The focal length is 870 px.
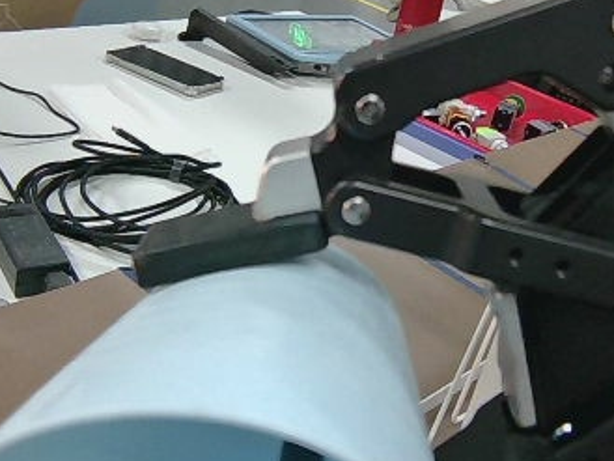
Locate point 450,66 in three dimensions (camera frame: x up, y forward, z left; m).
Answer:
(0.030, 0.154, -0.026)

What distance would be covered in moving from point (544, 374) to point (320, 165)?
0.201 ft

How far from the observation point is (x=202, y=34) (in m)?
1.394

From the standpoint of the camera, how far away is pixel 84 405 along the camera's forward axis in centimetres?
12.2

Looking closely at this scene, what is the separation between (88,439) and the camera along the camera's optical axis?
0.163 metres

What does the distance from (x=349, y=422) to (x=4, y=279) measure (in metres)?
0.686

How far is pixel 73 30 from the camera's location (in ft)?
4.359

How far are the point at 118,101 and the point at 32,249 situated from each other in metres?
0.420

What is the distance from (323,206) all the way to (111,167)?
81.6 centimetres

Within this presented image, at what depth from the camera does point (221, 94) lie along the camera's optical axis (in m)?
1.224

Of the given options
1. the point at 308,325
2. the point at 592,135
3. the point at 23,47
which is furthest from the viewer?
the point at 23,47

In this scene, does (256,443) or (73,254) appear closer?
(256,443)

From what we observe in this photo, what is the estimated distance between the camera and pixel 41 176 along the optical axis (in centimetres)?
90.0

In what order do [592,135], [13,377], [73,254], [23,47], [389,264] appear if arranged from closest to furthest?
[592,135], [13,377], [389,264], [73,254], [23,47]

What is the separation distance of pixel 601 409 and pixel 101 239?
0.697 metres

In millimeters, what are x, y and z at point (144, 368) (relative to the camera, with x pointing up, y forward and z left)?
(-20, 129, 24)

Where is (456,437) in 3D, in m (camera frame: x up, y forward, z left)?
(-0.047, 0.200, -0.034)

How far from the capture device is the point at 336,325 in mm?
155

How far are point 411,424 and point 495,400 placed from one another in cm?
6.2

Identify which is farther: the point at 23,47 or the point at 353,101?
the point at 23,47

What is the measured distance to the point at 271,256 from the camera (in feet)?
0.552

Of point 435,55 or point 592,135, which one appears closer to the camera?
point 435,55

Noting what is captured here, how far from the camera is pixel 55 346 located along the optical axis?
58.1 centimetres
